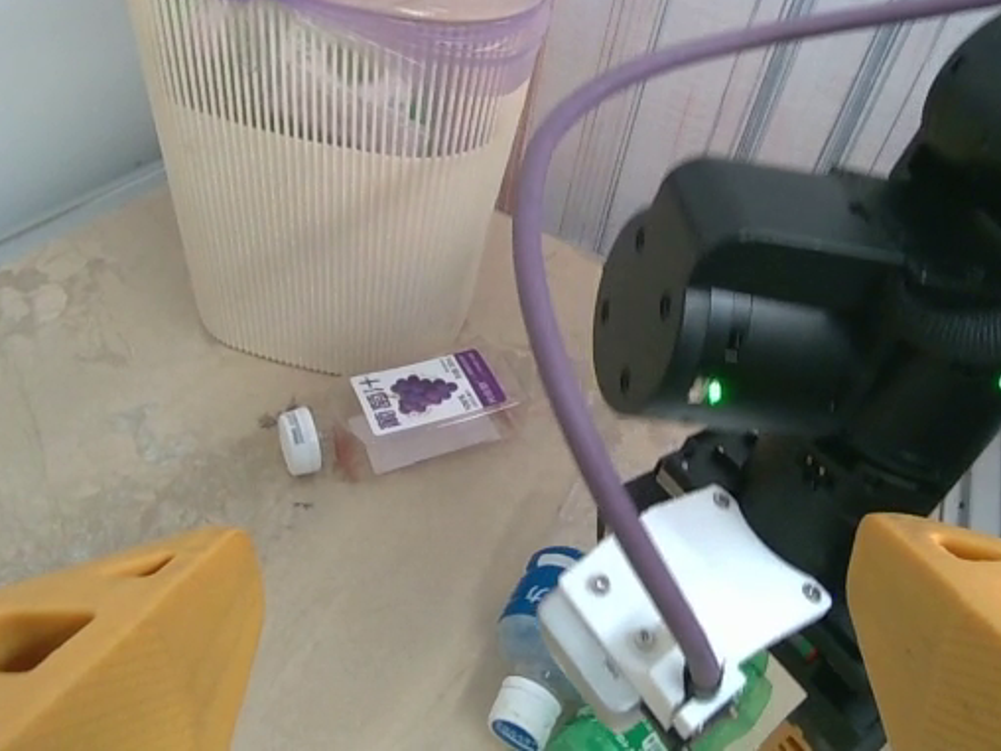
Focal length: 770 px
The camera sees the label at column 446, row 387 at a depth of 51.5 cm.
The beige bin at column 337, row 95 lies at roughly 41.4 cm from the camera.
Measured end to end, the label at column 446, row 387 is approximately 9.1 cm.
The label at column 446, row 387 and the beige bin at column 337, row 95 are 20.5 cm apart.
